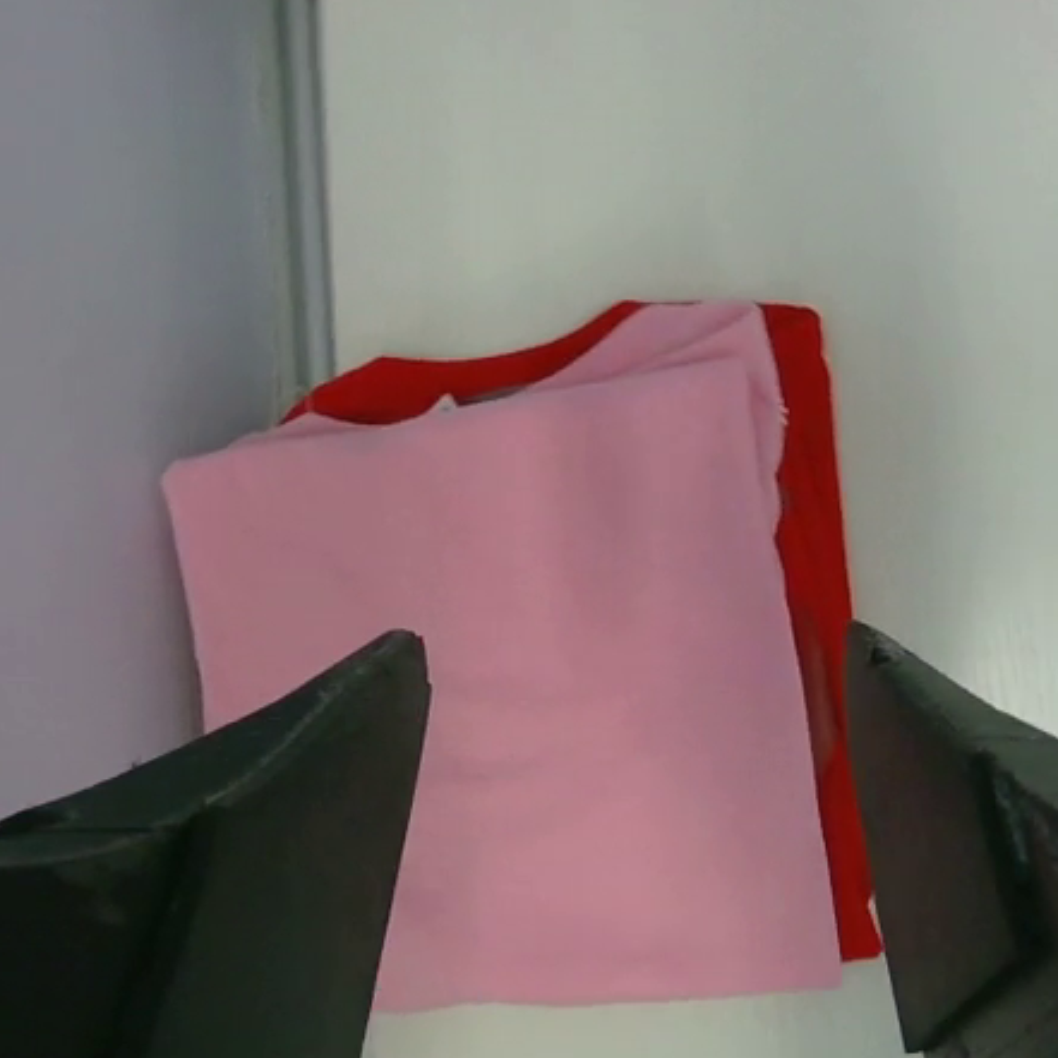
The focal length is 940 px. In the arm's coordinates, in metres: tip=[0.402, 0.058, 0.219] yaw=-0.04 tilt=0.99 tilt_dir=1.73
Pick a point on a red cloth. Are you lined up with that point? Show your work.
Red cloth: pixel (800, 435)
Where the gripper would land if it went straight down: (783, 635)
Error right in the picture ≈ 0.003 m
Error up in the picture ≈ 0.070 m
Picture right, in the arm's axes = (cos(yaw), sin(yaw)) = (cos(-0.04), sin(-0.04)) = (0.999, -0.040)
Picture up, in the arm's axes = (-sin(yaw), cos(yaw)) = (0.040, 0.999)
Move = error right × picture right + error up × picture up = 0.003 × (0.999, -0.040) + 0.070 × (0.040, 0.999) = (0.006, 0.070) m
Target = tip + move = (0.402, 0.058) + (0.006, 0.070) = (0.408, 0.128) m
Distance to move = √(0.006² + 0.070²) = 0.070 m
Lined up (within 0.02 m)? 0.070 ≥ 0.02, so no
